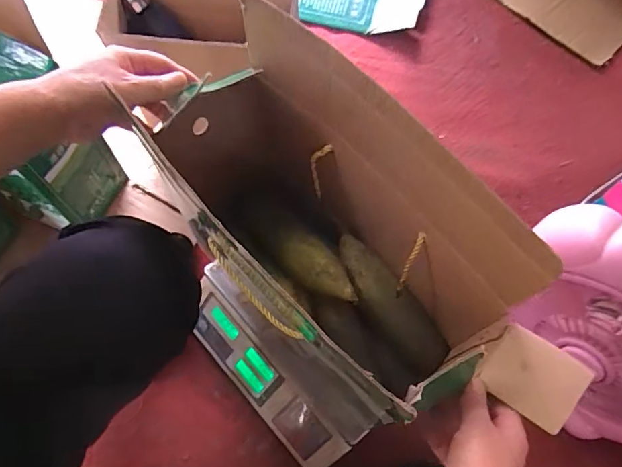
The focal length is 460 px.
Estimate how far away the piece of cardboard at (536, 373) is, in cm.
37.5
